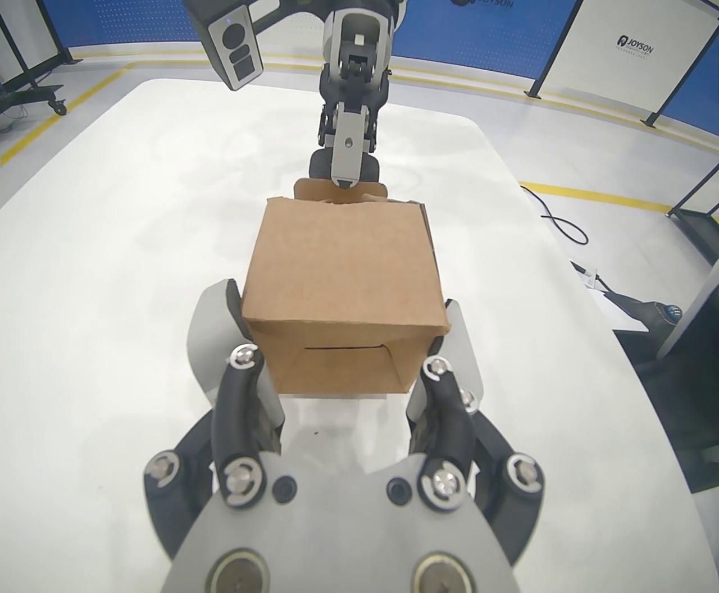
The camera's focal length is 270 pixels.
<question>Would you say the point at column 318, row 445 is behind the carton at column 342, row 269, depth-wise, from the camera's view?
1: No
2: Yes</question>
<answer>2</answer>
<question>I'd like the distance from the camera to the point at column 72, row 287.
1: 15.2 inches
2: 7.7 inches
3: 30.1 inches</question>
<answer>2</answer>
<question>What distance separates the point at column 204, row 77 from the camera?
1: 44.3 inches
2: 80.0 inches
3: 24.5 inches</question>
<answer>2</answer>
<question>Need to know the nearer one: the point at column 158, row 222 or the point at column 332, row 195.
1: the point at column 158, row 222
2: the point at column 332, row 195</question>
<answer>2</answer>
